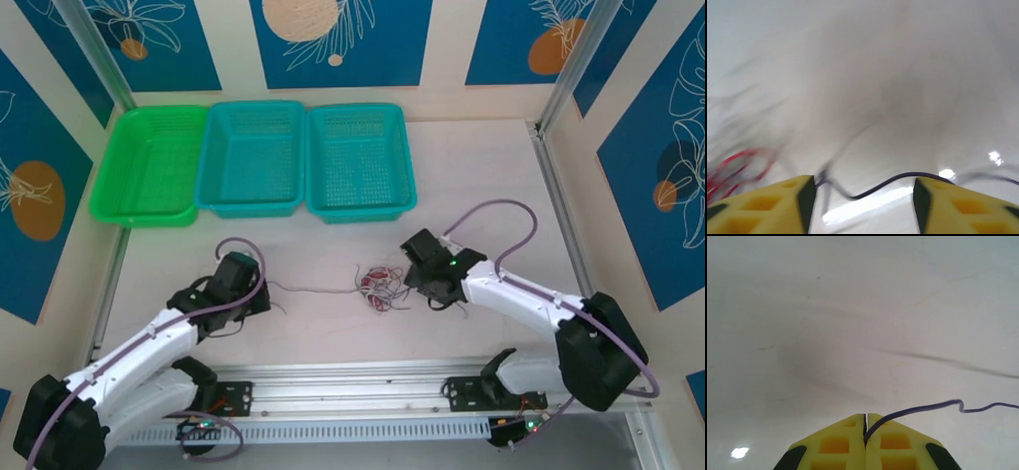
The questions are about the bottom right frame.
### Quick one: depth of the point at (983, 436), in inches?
Its depth is about 7.1in.

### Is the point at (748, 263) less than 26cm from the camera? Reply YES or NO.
YES

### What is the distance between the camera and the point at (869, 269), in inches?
Maybe 5.9in.

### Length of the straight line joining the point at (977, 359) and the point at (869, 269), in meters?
Just about 0.129m.

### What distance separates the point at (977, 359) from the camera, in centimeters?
I'd say 18.0cm.

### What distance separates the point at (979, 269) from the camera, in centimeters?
It's roughly 18.3cm from the lens.

